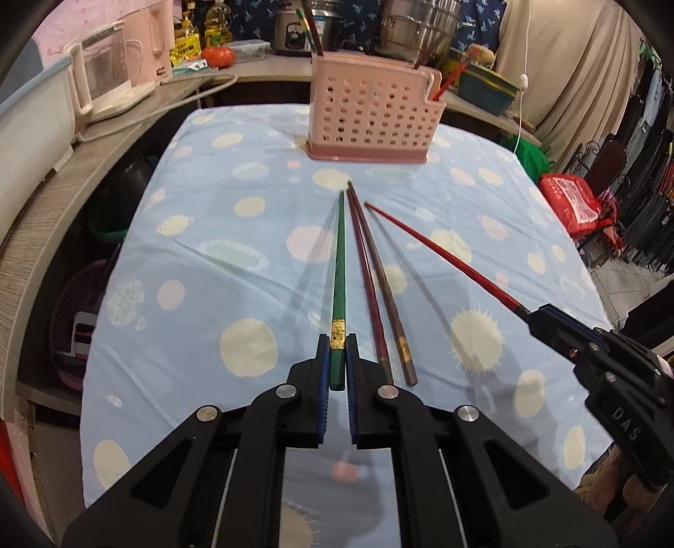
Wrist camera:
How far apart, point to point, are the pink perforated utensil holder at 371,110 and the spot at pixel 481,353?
approx 11.9 inches
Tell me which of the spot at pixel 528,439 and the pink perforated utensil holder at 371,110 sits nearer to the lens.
Should be the spot at pixel 528,439.
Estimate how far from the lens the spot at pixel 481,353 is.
Somewhere near 8.0 inches.
